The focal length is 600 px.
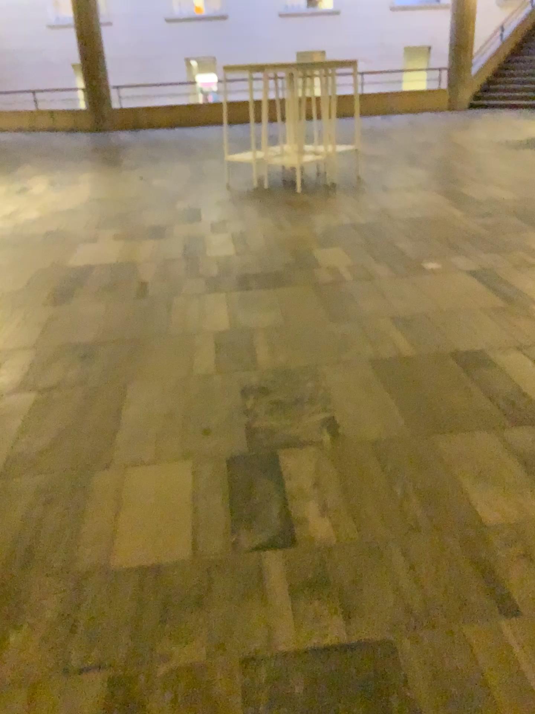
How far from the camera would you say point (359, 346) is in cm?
271

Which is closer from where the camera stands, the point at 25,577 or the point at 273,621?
the point at 273,621

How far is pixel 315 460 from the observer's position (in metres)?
1.96

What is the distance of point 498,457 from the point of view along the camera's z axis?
75.3 inches

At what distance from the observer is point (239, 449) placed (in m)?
2.04

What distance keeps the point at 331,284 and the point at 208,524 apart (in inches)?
81.1

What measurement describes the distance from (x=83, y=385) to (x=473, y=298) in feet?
6.65

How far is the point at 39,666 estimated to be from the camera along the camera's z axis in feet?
4.30

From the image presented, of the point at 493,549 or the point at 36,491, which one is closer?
the point at 493,549

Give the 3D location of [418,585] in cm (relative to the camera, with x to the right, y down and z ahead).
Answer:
(37, 58, 146)

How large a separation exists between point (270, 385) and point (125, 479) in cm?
75

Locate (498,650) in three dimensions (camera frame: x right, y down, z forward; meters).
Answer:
(0.50, 0.65, 1.29)

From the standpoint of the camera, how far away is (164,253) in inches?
167

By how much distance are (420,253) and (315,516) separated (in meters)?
2.64

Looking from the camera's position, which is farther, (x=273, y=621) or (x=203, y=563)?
(x=203, y=563)

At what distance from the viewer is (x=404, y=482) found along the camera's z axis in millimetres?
1822

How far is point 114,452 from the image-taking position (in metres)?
2.05

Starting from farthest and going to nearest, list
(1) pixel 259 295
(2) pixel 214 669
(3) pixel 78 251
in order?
(3) pixel 78 251, (1) pixel 259 295, (2) pixel 214 669

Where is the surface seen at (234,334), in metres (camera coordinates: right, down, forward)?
(-0.16, -0.07, 2.90)

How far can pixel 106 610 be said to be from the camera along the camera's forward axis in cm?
144

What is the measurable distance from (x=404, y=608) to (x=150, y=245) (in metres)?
3.54

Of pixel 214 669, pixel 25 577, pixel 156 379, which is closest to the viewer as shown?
pixel 214 669

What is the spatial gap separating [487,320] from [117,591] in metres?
2.15
